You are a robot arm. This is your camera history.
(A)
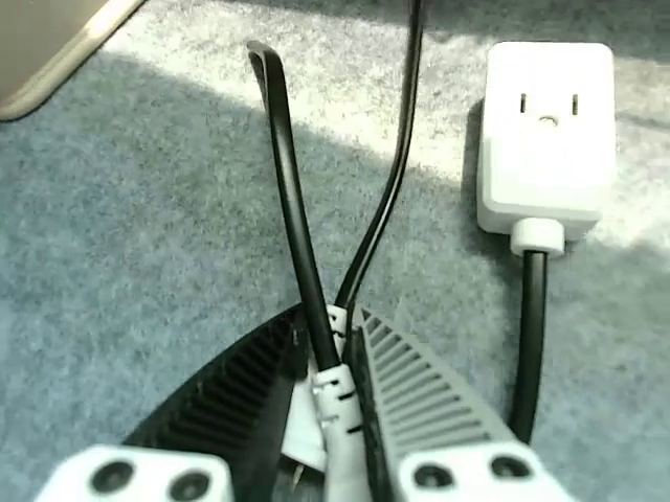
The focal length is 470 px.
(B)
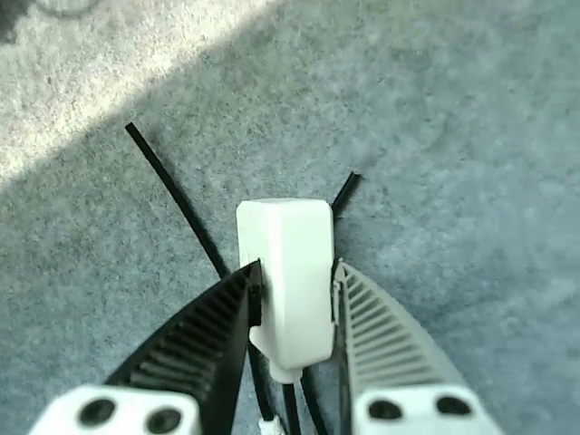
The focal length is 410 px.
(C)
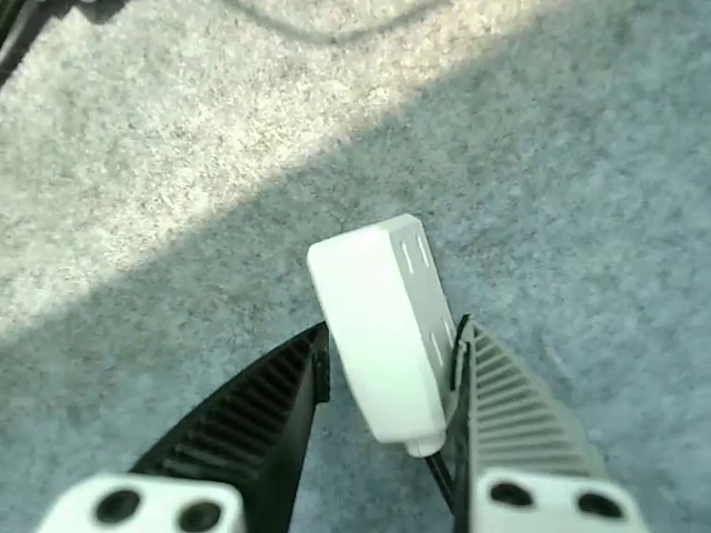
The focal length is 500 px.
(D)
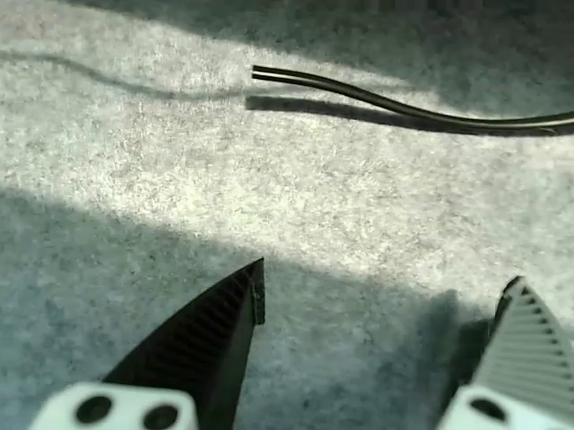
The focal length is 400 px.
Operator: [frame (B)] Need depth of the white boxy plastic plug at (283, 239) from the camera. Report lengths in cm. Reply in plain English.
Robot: Maybe 12.0 cm.
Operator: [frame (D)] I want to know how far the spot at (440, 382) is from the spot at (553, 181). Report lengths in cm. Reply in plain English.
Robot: It's about 7.9 cm.
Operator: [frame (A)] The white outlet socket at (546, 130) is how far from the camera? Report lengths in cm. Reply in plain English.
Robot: Roughly 13.1 cm.
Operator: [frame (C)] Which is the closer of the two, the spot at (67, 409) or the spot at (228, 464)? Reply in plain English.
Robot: The spot at (228, 464) is closer.
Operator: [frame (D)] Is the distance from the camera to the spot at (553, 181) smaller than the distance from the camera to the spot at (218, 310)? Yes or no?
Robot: no
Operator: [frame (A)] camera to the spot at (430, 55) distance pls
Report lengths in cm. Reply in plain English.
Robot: I'd say 16.9 cm.
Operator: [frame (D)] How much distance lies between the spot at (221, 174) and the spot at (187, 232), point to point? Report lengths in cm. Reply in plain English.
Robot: Straight line: 2.2 cm.
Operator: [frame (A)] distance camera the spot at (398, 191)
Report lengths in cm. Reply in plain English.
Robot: Approximately 15.8 cm.
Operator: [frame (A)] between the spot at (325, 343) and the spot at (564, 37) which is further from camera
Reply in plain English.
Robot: The spot at (564, 37), by depth.
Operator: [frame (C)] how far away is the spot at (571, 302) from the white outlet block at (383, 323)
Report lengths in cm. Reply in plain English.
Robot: About 5.4 cm, straight-line.
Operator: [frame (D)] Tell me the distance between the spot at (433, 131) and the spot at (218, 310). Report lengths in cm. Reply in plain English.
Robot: Straight line: 9.3 cm.
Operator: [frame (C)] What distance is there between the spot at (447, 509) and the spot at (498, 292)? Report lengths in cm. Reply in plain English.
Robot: Around 6.3 cm.
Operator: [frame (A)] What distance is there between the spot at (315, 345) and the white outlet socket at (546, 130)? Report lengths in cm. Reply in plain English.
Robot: approx 8.6 cm
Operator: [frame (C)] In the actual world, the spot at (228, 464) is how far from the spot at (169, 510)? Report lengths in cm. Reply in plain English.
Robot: Approximately 1.5 cm.
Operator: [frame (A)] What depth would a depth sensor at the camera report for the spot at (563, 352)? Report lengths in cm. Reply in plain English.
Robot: It's about 13.3 cm away.
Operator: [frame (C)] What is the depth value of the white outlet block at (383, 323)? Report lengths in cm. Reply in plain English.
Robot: Estimated at 11.2 cm.
